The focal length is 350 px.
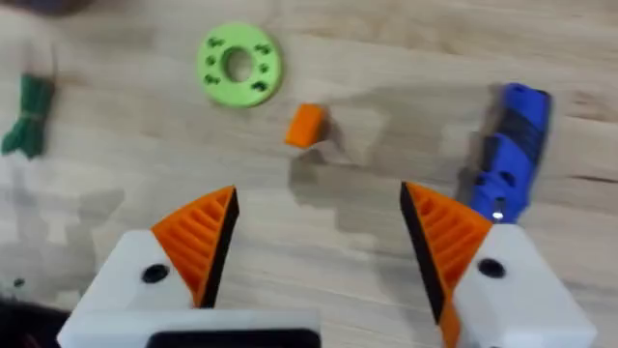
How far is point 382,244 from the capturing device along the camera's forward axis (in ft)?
1.310

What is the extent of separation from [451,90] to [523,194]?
126 millimetres

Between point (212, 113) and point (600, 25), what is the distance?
0.408m

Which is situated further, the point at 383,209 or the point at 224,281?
the point at 224,281

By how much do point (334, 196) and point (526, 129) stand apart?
201 mm

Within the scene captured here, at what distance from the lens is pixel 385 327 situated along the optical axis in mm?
413

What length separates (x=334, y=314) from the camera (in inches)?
16.41

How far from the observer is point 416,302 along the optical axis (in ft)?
1.327

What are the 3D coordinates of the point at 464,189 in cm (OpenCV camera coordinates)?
(16.4, 2.3, 38.2)

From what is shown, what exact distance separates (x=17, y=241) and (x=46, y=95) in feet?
0.628

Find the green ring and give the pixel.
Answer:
[238,63]

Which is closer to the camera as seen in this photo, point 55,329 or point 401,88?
point 401,88

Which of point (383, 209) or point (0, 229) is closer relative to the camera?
point (383, 209)

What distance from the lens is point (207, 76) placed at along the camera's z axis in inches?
14.86

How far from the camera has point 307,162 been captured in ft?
1.298

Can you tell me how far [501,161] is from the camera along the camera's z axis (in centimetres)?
34.0

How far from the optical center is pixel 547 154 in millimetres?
369

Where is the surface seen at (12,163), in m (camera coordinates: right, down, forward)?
(-0.368, -0.006, 0.432)
